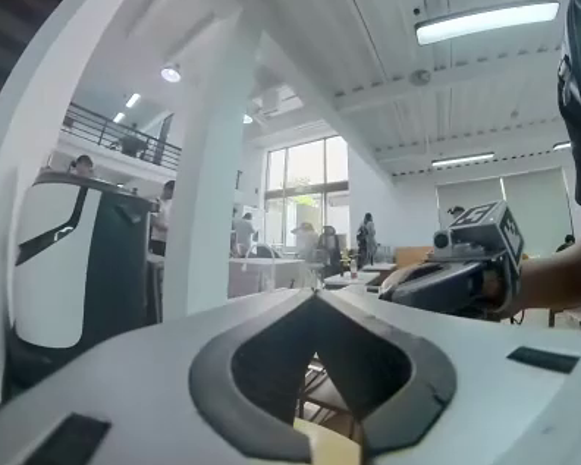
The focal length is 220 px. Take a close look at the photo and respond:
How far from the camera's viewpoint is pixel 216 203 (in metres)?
0.97

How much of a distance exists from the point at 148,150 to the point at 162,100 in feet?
5.28

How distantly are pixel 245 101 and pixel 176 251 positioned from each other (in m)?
0.84

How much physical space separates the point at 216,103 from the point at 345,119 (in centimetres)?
203.3

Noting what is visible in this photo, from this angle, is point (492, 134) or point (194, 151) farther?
point (492, 134)

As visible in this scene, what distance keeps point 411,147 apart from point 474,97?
1518mm

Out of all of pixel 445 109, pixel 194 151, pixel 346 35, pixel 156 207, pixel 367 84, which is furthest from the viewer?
pixel 445 109

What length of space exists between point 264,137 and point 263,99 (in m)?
1.30

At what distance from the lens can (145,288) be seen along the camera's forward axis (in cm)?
115.4

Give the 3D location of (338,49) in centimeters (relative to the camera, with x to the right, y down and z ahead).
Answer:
(40.3, -162.5, 150.4)

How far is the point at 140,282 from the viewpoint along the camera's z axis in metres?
1.11

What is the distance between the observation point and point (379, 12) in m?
1.06

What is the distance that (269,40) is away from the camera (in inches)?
49.88

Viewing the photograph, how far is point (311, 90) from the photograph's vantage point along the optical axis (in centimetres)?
185.5

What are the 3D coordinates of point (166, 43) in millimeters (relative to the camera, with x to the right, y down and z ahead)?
(-2927, -3916, 3439)

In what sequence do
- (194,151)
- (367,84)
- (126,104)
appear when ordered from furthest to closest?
1. (126,104)
2. (367,84)
3. (194,151)

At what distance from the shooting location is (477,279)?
0.17m

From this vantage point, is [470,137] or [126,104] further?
[126,104]

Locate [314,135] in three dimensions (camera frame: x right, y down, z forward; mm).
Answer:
(687, -2836, 6047)

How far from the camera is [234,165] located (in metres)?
1.04

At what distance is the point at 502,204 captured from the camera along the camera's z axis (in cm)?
18.1

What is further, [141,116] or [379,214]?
[141,116]

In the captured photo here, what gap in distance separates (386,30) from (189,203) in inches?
77.36
